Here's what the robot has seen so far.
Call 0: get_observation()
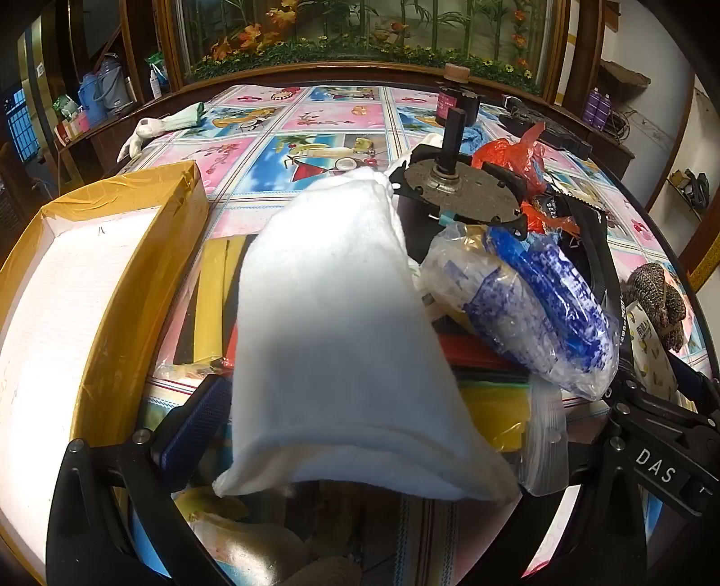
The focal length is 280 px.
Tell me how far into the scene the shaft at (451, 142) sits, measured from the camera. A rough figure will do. 95 millimeters
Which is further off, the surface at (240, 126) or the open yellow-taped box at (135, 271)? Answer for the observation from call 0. the surface at (240, 126)
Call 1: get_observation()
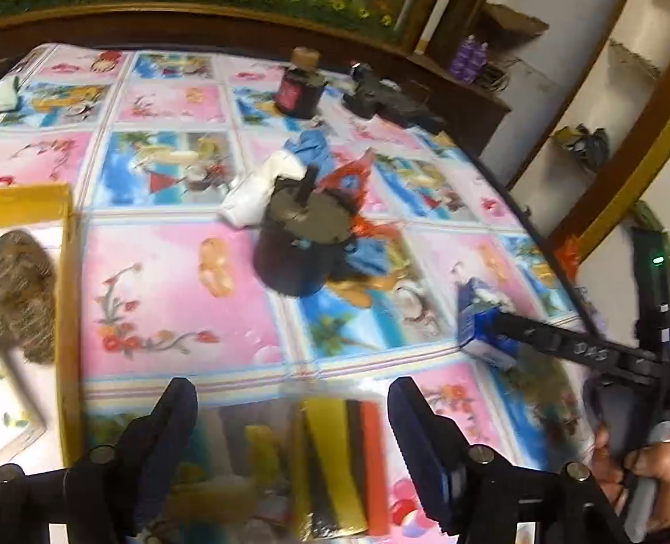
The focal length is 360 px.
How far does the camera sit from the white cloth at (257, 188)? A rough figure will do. 262 millimeters
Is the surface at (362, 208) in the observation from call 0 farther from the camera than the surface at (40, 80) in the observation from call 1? no
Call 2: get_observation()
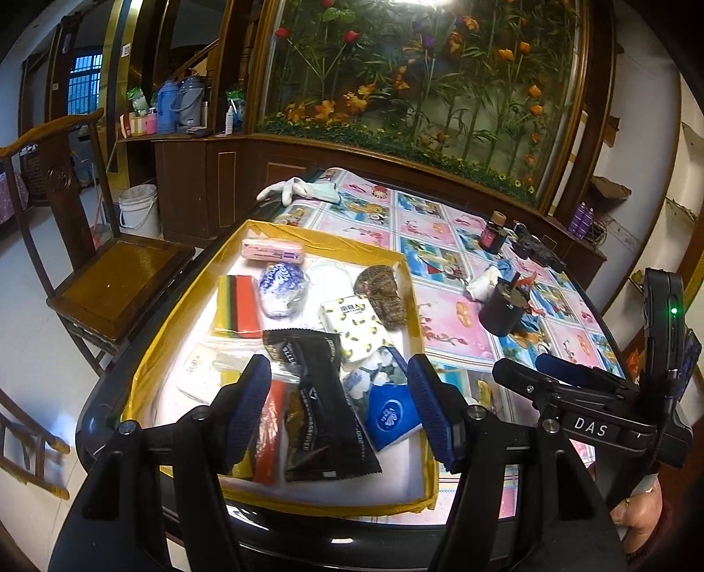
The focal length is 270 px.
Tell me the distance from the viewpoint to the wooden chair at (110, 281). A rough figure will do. 602 millimeters
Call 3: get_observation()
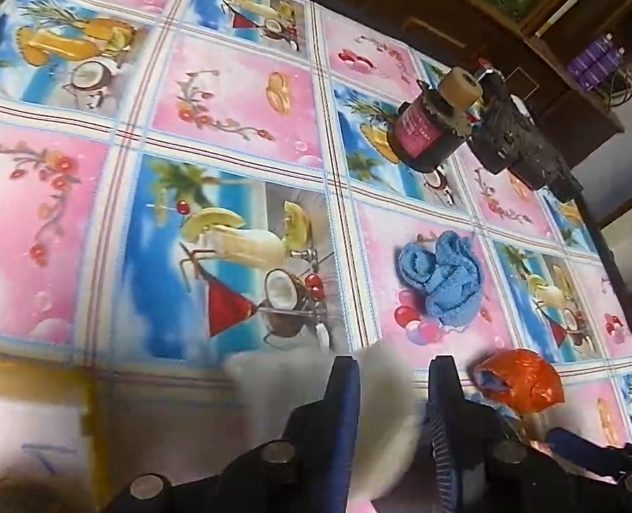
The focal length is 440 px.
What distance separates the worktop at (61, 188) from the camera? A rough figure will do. 207 millimeters
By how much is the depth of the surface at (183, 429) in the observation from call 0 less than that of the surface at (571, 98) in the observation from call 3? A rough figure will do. 1167 millimeters
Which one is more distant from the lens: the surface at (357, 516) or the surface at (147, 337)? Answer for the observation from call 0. the surface at (147, 337)
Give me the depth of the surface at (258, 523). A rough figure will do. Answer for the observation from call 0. 76 millimeters
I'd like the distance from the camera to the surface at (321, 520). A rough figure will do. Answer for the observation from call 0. 79 millimeters
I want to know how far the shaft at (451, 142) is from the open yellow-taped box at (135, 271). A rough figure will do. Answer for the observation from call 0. 150 millimeters
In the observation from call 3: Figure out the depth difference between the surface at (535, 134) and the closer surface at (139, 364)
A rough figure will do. 316 millimeters
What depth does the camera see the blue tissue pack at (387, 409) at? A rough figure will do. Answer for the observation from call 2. 184 millimeters
